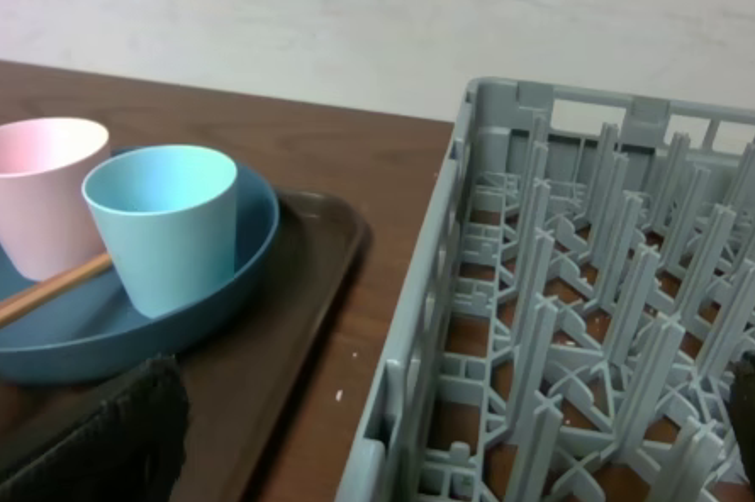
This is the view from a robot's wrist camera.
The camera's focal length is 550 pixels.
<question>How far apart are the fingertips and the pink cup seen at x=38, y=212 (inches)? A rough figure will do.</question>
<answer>It measures 12 in.</answer>
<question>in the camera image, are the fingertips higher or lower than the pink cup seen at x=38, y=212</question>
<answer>The fingertips are lower in the camera image.</answer>
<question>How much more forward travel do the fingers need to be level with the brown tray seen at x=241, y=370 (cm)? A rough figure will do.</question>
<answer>Roughly 16 cm.</answer>
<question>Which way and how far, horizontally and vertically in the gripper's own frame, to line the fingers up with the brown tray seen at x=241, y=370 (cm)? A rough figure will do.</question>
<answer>It's 11 cm to the left and 14 cm down in the gripper's frame.</answer>
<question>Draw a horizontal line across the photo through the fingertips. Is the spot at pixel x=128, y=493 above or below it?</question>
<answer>The spot at pixel x=128, y=493 appears below the fingertips in the photo.</answer>
